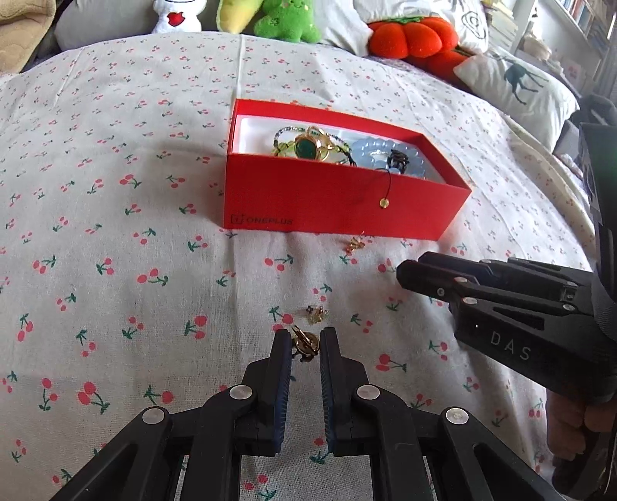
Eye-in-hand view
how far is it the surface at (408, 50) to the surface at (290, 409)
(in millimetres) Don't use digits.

nine hundred fifty-two millimetres

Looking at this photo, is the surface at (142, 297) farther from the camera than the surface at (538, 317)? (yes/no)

yes

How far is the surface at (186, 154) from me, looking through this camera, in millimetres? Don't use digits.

two hundred fourteen millimetres

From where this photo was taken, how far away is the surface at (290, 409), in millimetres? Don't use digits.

one hundred eighteen millimetres

